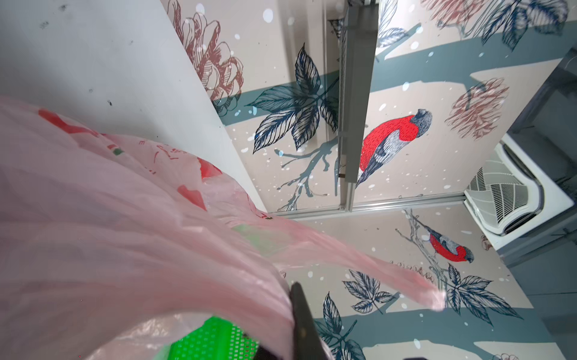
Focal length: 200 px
Q1. Depth check: is the spot at pixel (419, 332) in front of the spot at pixel (494, 33) from the camera's point of view?
A1. No

Q2. Can you measure the spot at pixel (197, 124) to the empty green basket near (215, 340)? I need it in millimetres.
A2. 400

Q3. how far apart the spot at pixel (97, 60) and the spot at pixel (494, 33)
I need it in millimetres.
A3. 790

Q4. From the spot at pixel (301, 175), how far is the spot at pixel (452, 334)? I need it in millimetres.
A4. 729

Q5. Can you see whether the spot at pixel (97, 60) or the empty green basket near (215, 340) is farther from the camera?
A5. empty green basket near (215, 340)

Q6. The spot at pixel (323, 275) is how far from the camera? I need it in millimetres.
A6. 875

Q7. Please tell me the depth of the spot at pixel (301, 175) as seen from the camera. I need it in millimetres.
A7. 865

